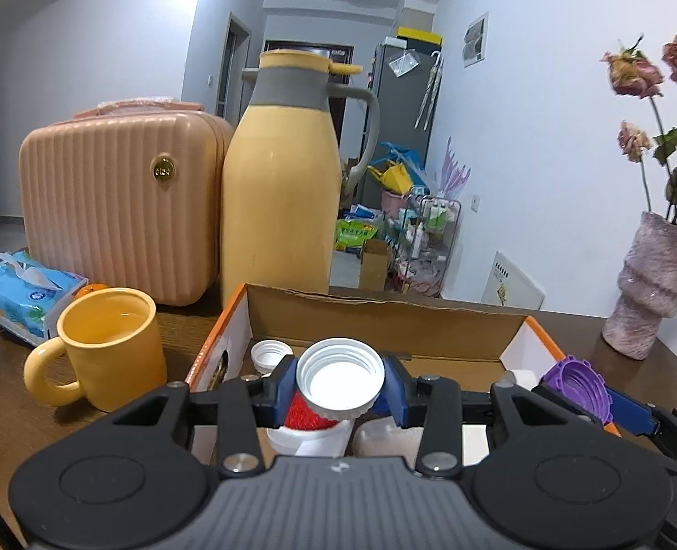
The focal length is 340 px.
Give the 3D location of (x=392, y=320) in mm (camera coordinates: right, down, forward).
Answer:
(57, 48, 356)

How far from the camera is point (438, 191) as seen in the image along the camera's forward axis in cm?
218.7

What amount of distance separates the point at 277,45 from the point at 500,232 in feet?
13.168

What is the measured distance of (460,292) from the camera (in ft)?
5.890

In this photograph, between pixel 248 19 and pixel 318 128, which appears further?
pixel 248 19

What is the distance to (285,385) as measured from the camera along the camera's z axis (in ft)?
0.382

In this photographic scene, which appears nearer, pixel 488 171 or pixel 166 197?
pixel 166 197

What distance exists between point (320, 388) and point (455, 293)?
1851 millimetres

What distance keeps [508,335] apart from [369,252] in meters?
1.747

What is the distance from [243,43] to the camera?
317.1 cm

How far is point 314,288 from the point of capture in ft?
1.325

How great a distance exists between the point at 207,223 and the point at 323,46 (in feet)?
14.783

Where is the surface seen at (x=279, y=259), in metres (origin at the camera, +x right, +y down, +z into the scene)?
(-0.063, -0.017, 0.365)

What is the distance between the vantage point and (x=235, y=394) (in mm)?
91

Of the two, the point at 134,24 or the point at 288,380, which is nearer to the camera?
the point at 288,380

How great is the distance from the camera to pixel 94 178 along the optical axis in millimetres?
306

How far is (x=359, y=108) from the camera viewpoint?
4.001 m

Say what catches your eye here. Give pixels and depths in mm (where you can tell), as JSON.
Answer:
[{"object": "white screw cap", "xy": [341, 377], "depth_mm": 147}, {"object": "small white cap", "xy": [270, 355]}, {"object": "yellow mug", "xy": [107, 345], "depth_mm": 209}, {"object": "yellow thermos jug", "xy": [282, 182], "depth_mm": 333}, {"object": "tissue pack", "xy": [22, 293]}, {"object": "red-topped white container", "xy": [311, 425], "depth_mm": 194}]
